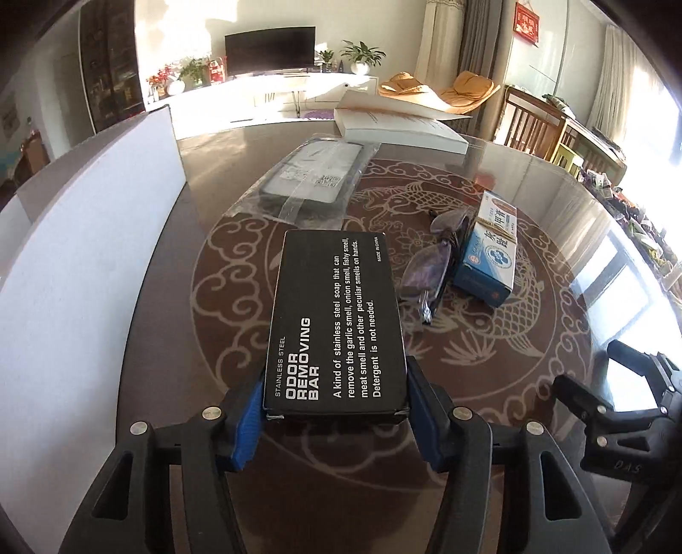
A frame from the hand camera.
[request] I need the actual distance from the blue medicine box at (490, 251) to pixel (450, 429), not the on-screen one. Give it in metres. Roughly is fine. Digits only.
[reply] 0.15
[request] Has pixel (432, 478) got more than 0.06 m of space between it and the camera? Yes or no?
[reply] Yes.
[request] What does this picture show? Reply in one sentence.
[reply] A gripper is at a small printed box on a shiny brown patterned table, with glasses, a blue and white box and a clear plastic packet nearby and a sunlit living room behind.
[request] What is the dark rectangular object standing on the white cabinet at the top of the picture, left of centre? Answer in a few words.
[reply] A flat-screen television
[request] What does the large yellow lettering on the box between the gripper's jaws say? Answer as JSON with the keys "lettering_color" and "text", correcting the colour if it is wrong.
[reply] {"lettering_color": "white, not yellow", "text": "ODOR REMOVING BAR"}
